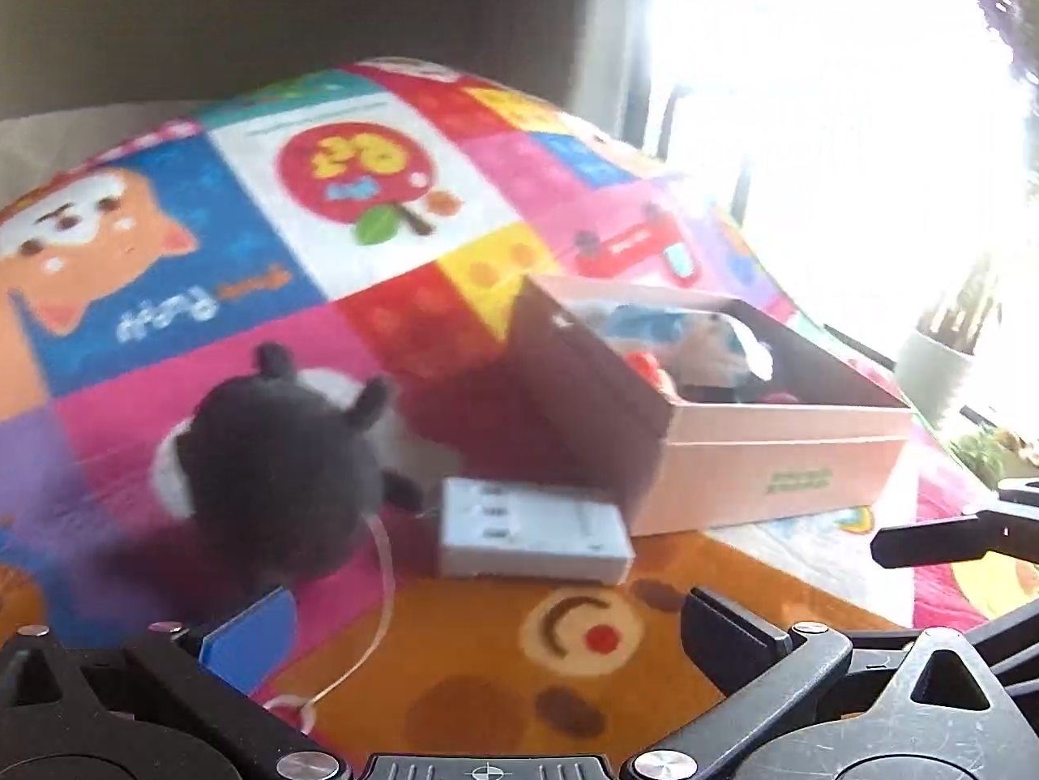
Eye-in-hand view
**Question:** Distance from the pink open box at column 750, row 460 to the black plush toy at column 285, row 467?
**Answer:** 209 millimeters

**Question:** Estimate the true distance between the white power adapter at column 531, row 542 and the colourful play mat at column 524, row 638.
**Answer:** 40 millimeters

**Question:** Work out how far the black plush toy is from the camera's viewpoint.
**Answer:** 197 millimeters

